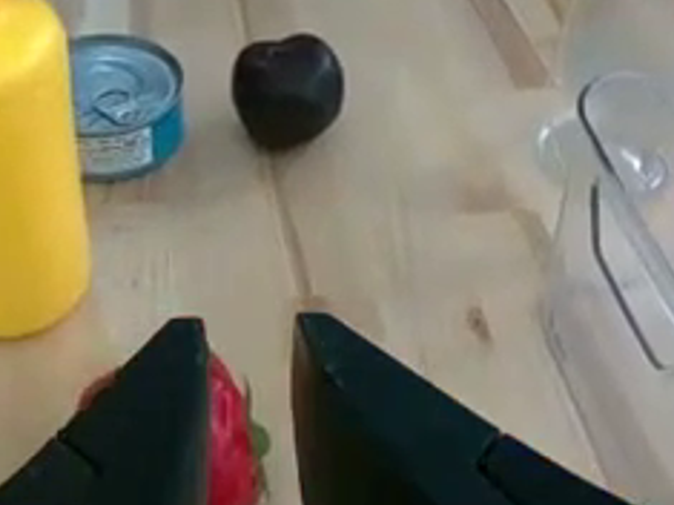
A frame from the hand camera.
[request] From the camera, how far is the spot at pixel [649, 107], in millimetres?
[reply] ~445 mm
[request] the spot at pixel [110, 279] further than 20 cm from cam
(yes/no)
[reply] Yes
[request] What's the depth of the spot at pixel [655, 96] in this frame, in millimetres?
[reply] ~438 mm
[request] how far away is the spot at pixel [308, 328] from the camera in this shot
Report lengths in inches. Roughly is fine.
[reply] ~4 in
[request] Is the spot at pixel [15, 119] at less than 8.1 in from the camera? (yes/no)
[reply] No
